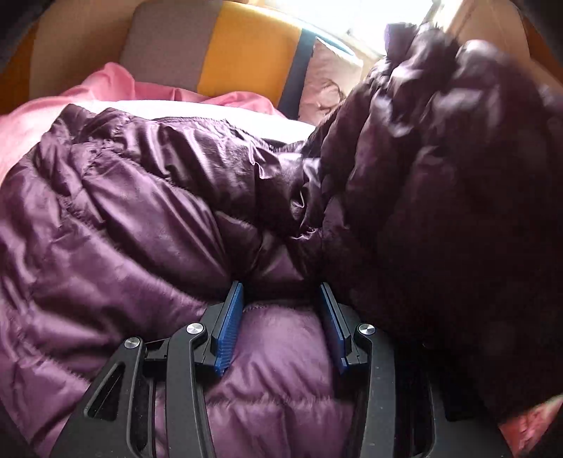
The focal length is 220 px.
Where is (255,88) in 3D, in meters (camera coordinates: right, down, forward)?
(-0.114, -0.640, 0.788)

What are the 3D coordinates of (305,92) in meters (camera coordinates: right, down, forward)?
(0.110, -0.643, 0.826)

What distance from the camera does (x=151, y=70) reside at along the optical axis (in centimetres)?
54.9

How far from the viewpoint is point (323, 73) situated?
0.75 m

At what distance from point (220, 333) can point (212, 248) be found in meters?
0.04

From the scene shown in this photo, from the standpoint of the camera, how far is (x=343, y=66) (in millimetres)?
748

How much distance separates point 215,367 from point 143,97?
2.998 feet

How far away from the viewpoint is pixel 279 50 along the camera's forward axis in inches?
27.47

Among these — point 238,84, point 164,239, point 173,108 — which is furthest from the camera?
point 238,84

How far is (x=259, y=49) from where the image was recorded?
666mm

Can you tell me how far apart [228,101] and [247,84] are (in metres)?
0.15

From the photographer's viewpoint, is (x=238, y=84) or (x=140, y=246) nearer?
(x=140, y=246)

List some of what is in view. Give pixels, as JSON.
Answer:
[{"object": "purple quilted puffer jacket", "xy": [134, 218]}]

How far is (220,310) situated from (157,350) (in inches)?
1.30

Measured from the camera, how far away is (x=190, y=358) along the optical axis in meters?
0.06

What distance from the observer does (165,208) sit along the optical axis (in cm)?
9.0

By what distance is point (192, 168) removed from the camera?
0.10 meters

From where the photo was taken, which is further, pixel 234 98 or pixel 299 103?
pixel 299 103
